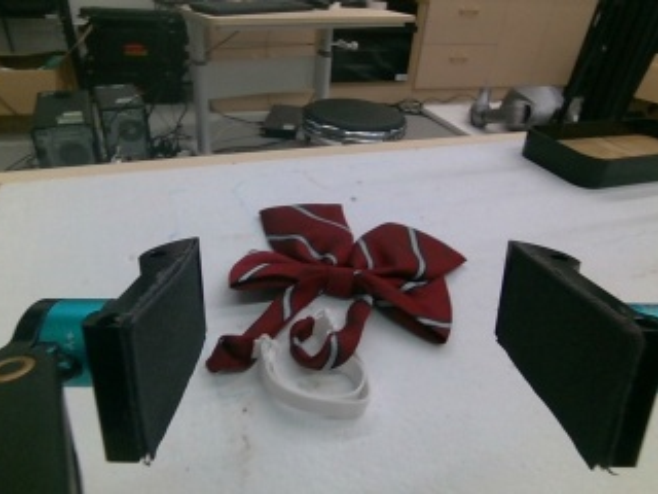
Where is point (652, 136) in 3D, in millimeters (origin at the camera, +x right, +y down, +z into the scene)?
(385, -131, 547)

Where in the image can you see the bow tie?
(348, 272)

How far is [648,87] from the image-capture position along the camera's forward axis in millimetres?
1841

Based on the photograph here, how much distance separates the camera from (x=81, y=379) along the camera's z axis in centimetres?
7.0

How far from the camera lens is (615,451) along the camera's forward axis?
71mm

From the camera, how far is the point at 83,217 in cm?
29.8

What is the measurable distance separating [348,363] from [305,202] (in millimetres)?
165

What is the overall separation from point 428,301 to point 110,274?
0.599ft

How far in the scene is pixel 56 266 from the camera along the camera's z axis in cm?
25.1

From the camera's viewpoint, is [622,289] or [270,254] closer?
[270,254]

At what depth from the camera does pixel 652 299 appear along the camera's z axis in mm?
288

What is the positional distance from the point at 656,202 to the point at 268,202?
0.351 m

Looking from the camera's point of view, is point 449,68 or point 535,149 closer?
point 535,149

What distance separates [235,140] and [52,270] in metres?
2.041

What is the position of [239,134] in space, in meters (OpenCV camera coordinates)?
(-0.463, -0.577, 2.269)

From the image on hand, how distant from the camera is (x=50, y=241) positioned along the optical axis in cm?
27.0

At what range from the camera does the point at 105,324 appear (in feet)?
0.211
